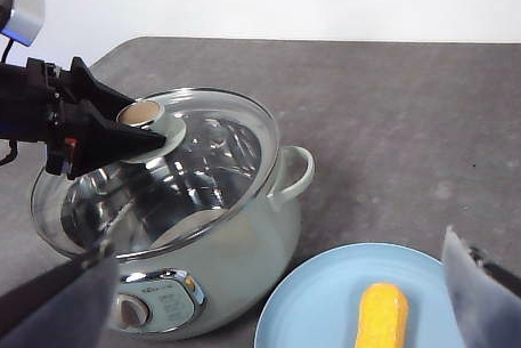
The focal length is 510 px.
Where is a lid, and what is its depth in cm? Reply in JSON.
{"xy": [146, 203], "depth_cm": 57.3}
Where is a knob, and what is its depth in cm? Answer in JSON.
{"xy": [131, 310], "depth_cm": 42.3}
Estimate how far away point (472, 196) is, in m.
0.556
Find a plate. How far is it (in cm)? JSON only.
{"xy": [309, 320], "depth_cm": 47.9}
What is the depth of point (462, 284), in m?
0.117
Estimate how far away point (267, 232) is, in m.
0.463
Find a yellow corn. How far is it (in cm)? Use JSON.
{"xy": [384, 306], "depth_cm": 43.3}
